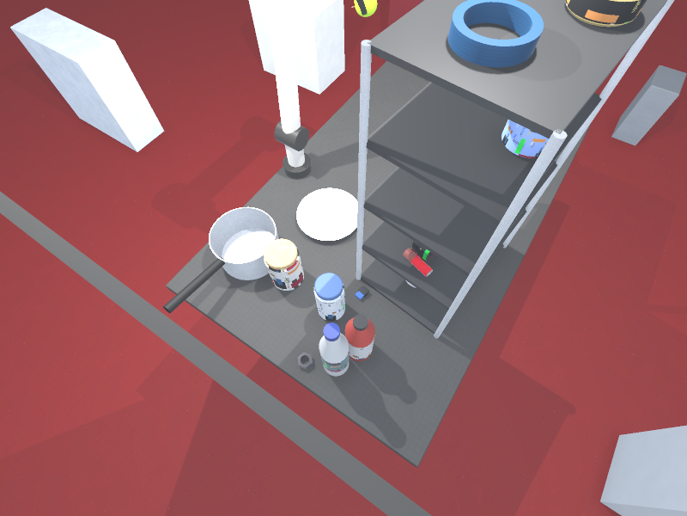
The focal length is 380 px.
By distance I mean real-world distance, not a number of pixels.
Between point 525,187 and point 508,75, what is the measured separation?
12.5cm

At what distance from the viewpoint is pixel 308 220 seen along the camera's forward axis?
3.542 feet

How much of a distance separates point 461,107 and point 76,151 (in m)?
2.33

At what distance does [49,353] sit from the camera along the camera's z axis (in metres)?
1.58

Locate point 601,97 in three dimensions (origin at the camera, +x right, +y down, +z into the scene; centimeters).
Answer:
(42.3, -26.3, 62.2)

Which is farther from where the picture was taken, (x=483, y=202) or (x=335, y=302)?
(x=335, y=302)

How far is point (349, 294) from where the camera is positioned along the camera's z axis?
972 millimetres

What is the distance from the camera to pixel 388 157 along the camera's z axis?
1.879 feet

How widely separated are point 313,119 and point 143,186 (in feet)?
3.33

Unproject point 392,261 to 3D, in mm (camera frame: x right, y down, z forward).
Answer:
(108, 8, 830)

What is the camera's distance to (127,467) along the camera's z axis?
4.497 feet

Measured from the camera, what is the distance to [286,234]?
1067 millimetres

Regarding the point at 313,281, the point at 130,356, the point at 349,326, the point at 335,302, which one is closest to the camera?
the point at 349,326

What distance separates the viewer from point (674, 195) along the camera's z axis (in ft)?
6.32

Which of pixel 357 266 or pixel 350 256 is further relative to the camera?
pixel 350 256

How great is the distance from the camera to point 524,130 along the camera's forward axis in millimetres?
523

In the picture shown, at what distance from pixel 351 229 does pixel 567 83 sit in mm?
685
